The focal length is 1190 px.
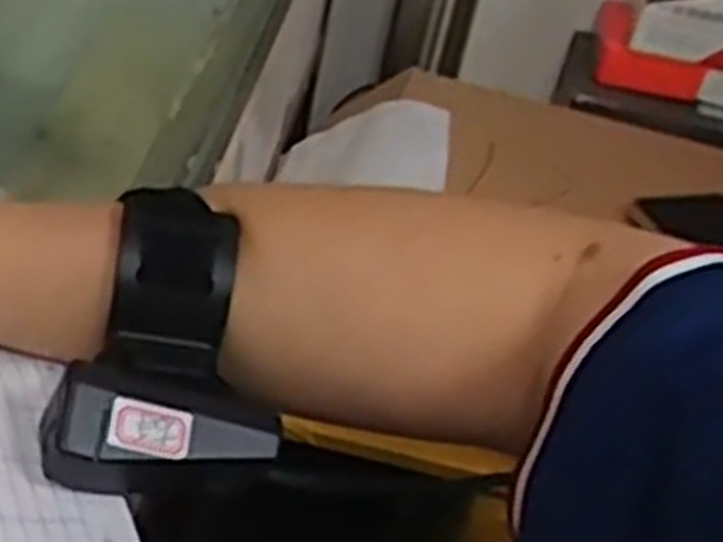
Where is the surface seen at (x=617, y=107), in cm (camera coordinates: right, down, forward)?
(19.0, -12.2, 96.7)

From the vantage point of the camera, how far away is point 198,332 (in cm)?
35.9

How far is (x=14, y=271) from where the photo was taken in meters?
0.35

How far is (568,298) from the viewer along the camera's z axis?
0.36 metres

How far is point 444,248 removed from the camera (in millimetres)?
359

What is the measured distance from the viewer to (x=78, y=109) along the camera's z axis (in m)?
0.91

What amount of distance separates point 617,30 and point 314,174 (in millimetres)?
276

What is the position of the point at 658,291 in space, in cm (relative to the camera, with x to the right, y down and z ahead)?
(7.7, 0.6, 33.3)

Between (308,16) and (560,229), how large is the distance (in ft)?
2.25

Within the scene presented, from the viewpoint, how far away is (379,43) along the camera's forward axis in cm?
103.7

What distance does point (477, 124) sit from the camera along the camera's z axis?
0.87 metres

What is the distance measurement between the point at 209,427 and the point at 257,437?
1.7cm

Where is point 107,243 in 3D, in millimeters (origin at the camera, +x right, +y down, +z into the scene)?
(-75, -9, 350)

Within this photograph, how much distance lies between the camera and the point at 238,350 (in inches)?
14.49

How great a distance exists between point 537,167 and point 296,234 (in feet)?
1.71

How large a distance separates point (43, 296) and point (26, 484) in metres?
0.06

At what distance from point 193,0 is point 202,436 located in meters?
0.69

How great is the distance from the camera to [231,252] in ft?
1.18
